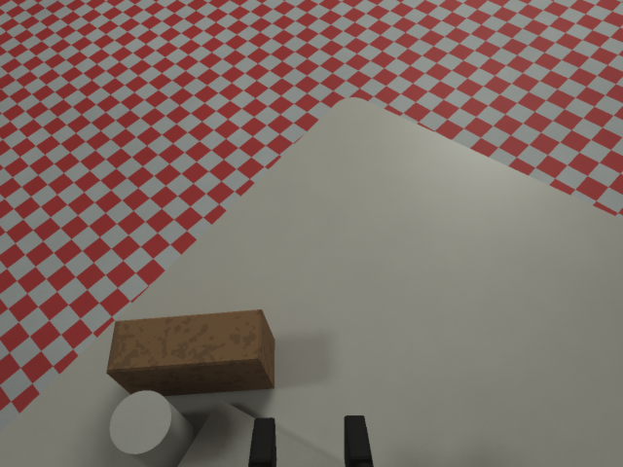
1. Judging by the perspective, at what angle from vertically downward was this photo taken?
~35°
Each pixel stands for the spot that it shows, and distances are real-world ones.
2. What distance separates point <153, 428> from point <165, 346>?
~26 millimetres
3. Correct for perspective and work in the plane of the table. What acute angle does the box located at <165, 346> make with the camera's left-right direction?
~2°
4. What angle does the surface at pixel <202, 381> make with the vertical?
~0°
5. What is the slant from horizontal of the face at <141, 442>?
~0°
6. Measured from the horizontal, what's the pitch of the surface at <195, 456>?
~0°
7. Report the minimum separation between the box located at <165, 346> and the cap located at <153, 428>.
~7 millimetres
